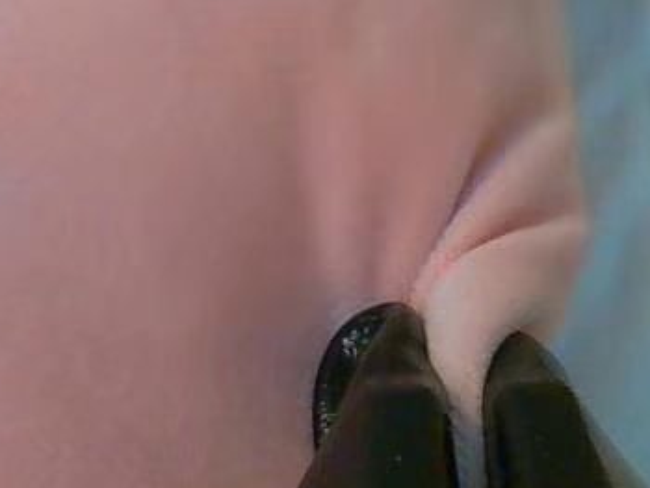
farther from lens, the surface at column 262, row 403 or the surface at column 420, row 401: the surface at column 262, row 403
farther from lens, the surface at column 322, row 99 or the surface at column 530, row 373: the surface at column 322, row 99
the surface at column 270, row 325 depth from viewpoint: 9.6 cm
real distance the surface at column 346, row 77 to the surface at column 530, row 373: 5.1 cm
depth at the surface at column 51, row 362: 8.7 cm
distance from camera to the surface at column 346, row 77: 10.6 cm
